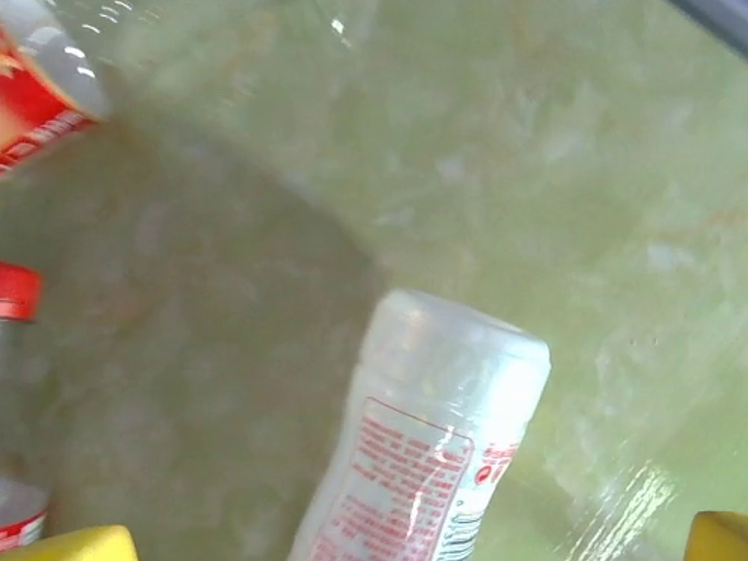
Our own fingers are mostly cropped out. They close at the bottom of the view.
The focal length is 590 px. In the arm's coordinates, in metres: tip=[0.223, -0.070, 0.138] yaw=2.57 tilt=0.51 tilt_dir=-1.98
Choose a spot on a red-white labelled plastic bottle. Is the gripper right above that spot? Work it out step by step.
Red-white labelled plastic bottle: pixel (450, 379)
Spot straight below the gripper: (431, 469)
Gap right in the picture ≈ 0.005 m
Gap up in the picture ≈ 0.025 m
Picture right, in the arm's axes = (cos(yaw), sin(yaw)) = (cos(2.57), sin(2.57)) = (-0.841, 0.541)
Picture up, in the arm's axes = (-sin(yaw), cos(yaw)) = (-0.541, -0.841)
Move = gap right × picture right + gap up × picture up = 0.005 × (-0.841, 0.541) + 0.025 × (-0.541, -0.841) = (-0.018, -0.018) m
Target = tip + move = (0.223, -0.070) + (-0.018, -0.018) = (0.205, -0.088) m
Distance to move = √((-0.018)² + (-0.018)²) = 0.025 m
Lined up (within 0.02 m)? 0.025 ≥ 0.02, so no
